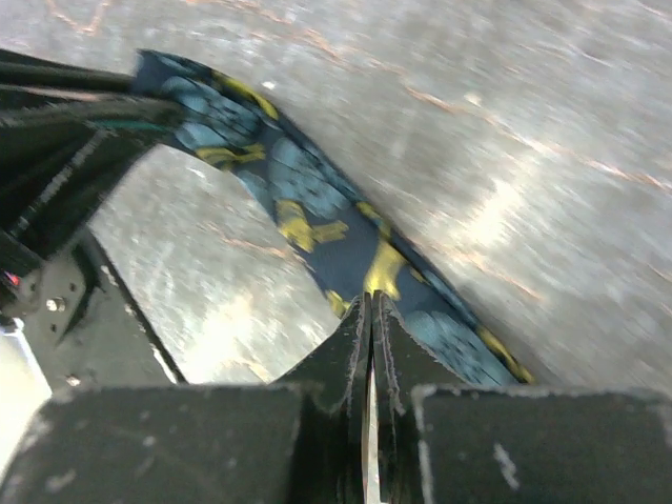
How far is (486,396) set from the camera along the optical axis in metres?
0.033

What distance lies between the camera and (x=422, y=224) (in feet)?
0.588

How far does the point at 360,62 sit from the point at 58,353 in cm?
29.9

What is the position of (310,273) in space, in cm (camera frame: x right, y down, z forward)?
(-1.1, 1.0, 21.1)

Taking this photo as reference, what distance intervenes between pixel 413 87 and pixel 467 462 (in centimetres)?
17.1

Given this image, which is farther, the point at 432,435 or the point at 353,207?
the point at 353,207

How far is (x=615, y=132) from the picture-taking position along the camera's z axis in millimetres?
138

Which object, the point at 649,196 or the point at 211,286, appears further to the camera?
the point at 211,286

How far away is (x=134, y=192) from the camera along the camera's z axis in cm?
29.3

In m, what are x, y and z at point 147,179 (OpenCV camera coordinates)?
(-0.113, -0.044, 0.285)

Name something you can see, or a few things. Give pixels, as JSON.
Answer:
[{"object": "tie", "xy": [292, 188]}]

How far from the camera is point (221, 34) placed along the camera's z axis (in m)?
0.245

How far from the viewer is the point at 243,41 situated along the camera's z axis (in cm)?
23.5

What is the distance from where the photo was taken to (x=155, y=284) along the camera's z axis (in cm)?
28.3

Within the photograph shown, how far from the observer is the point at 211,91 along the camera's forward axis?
0.198m

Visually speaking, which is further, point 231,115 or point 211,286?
point 211,286

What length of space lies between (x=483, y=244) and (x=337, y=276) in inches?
2.51

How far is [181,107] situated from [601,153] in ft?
0.528
